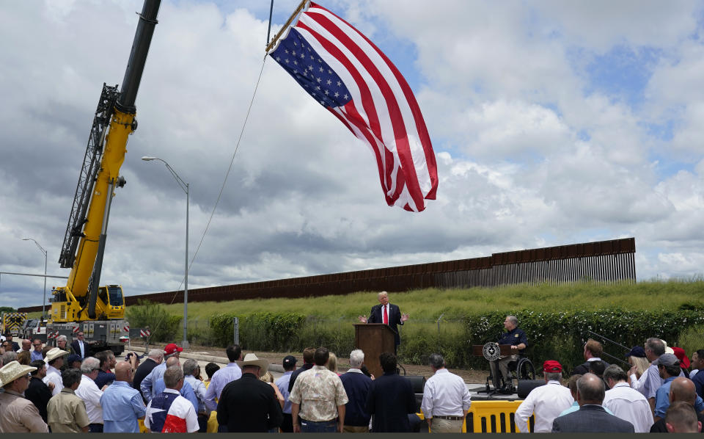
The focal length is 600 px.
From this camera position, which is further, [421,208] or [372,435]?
[421,208]

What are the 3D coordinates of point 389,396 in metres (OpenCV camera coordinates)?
(0.41, 1.95, 6.64)

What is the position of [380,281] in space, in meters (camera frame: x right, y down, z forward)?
(1.97, 4.22, 40.94)

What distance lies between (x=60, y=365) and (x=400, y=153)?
610cm

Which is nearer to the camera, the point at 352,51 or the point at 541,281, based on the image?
the point at 352,51

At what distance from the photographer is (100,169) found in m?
22.0

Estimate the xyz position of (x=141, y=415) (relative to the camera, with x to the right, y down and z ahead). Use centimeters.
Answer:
(-223, 207, 636)

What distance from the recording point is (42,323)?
83.2ft

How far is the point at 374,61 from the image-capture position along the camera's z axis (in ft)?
33.6

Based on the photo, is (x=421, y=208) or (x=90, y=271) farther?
(x=90, y=271)

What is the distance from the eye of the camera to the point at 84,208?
2252 centimetres

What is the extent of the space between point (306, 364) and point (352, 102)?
181 inches

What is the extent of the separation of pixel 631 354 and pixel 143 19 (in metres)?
16.0

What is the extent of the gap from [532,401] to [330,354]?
235 centimetres

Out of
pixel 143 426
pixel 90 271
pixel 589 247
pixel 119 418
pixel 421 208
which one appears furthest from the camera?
pixel 589 247

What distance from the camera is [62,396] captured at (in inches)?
240

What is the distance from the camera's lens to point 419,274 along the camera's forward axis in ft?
125

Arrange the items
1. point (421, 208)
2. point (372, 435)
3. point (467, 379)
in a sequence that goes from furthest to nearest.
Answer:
1. point (467, 379)
2. point (421, 208)
3. point (372, 435)

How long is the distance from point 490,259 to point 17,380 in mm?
29737

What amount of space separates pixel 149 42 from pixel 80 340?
9.34m

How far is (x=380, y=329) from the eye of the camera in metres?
10.2

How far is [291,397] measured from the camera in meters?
6.72

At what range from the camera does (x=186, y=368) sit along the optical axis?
7.52m
